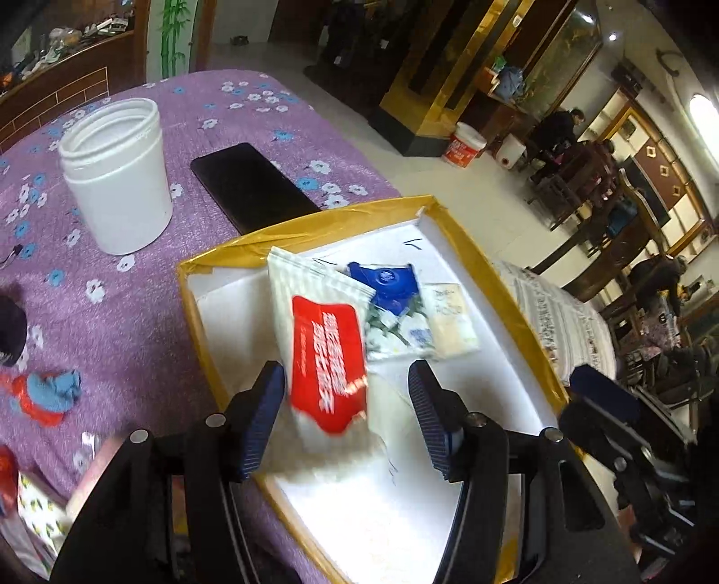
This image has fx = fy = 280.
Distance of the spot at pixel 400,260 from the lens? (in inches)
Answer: Somewhere near 9.4in.
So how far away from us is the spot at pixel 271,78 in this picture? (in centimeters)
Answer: It's 39.6cm away.
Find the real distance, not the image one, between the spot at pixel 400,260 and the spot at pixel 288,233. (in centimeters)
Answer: Just about 10.3cm.
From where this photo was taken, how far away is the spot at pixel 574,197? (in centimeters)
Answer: Around 184.3cm.
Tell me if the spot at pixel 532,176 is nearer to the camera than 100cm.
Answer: No.
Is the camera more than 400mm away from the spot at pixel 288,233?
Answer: No.
